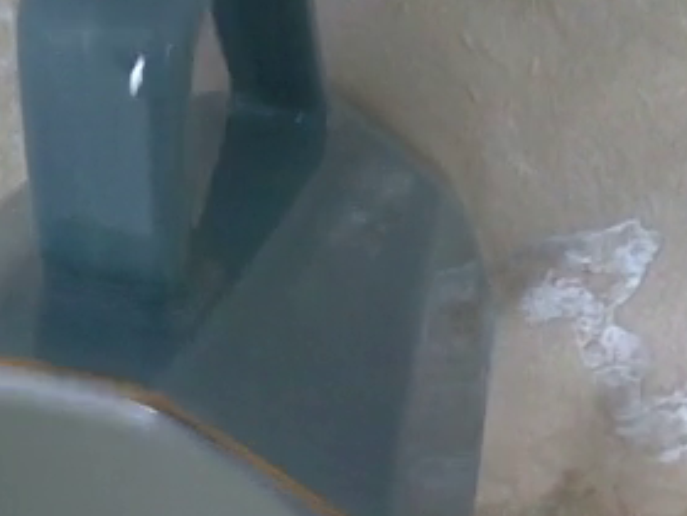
Estimate the true distance between point x=182, y=11 and point x=538, y=382. 137 millimetres
Of point x=371, y=192 and point x=77, y=104, which sits deeper in the scene? point x=371, y=192
Is point x=592, y=485 further away from the camera than point x=182, y=11? True or false? true
90 millimetres: is point x=538, y=382 farther than that from the camera? True or false? true
